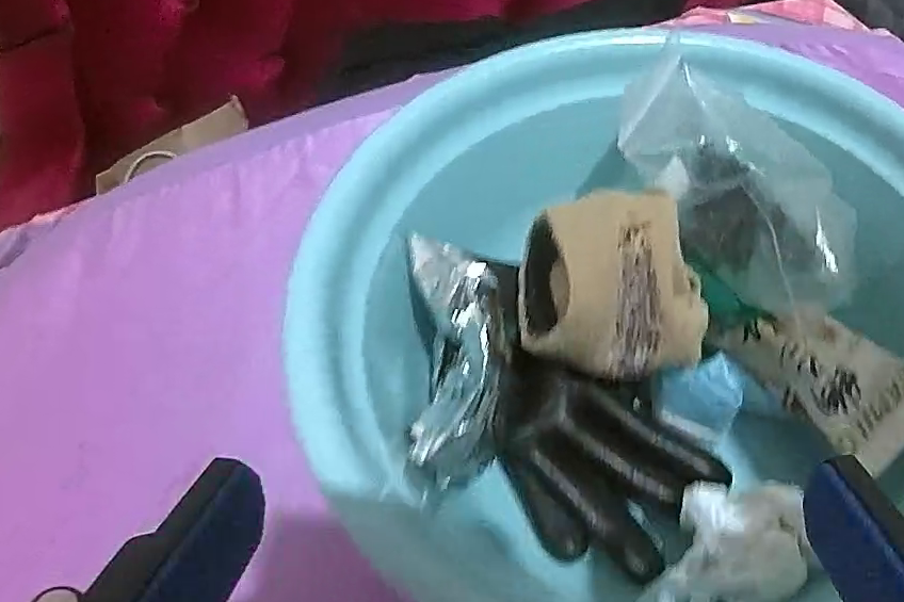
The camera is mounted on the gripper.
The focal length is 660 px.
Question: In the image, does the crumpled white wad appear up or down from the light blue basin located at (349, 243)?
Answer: Down

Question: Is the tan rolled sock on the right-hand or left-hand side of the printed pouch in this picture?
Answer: Left

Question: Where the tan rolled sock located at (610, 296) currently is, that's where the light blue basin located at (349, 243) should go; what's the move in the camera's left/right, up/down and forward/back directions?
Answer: Right 91 millimeters, down 18 millimeters, back 11 millimeters

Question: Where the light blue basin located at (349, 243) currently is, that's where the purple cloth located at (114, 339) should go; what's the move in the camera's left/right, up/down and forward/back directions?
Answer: Right 155 millimeters, up 45 millimeters, back 69 millimeters

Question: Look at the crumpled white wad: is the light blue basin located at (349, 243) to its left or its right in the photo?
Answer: Left

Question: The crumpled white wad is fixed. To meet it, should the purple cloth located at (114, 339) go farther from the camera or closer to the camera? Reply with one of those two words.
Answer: Closer

